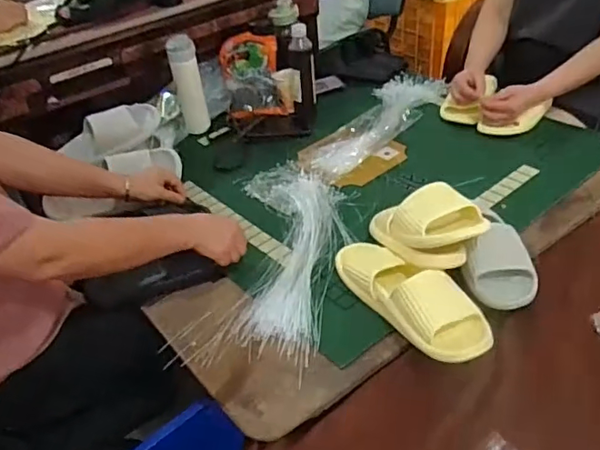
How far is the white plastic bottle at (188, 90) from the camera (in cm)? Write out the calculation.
Edges: (176, 34), (200, 134)
Actual span ≈ 25.6 cm
Span in the image = sqrt((200 - 176)^2 + (134 - 34)^2) = 103 px
Focal length ≈ 530 px
Distance = focal length * actual span / span in the image = 530 * 25.6 / 103 = 131.7 cm
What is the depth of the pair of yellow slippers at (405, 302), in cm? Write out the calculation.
Edges: (351, 243), (481, 356)
Actual span ≈ 25.2 cm
Span in the image = sqrt((481 - 351)^2 + (356 - 243)^2) = 172 px
Distance = focal length * actual span / span in the image = 530 * 25.2 / 172 = 77.7 cm
